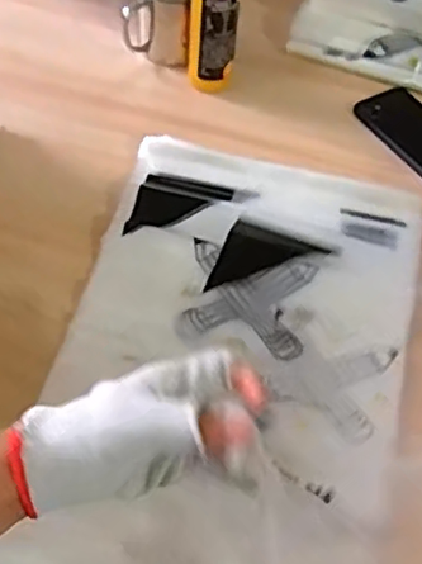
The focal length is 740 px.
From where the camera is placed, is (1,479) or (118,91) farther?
(118,91)

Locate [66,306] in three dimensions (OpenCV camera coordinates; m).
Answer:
(-0.131, 0.022, 0.667)

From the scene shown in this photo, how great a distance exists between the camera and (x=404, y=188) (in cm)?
76.6

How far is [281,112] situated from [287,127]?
0.079 feet

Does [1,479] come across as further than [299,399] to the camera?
No

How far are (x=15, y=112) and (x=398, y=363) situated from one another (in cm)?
47.9

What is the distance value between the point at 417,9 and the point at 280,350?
0.448m

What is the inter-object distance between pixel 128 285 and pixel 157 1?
0.361 meters

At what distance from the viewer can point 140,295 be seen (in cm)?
65.1

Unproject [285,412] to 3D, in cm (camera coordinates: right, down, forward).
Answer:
(6.0, 10.5, 58.4)

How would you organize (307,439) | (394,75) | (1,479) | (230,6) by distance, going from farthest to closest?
(394,75)
(230,6)
(307,439)
(1,479)

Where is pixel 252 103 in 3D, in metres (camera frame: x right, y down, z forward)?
(0.047, -0.199, 0.838)

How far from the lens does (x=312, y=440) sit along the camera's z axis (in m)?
0.568

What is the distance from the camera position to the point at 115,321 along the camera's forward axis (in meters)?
0.636

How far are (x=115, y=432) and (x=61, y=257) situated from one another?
13.19 inches

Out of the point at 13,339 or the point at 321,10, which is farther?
the point at 321,10

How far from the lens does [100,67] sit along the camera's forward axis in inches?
34.29

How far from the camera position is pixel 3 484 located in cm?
37.6

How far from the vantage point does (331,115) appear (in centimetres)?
83.1

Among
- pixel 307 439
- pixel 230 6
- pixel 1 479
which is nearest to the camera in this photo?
pixel 1 479

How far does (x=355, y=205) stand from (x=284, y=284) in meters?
0.131

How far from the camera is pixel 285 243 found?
688 millimetres

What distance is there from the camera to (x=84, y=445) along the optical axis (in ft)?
1.261
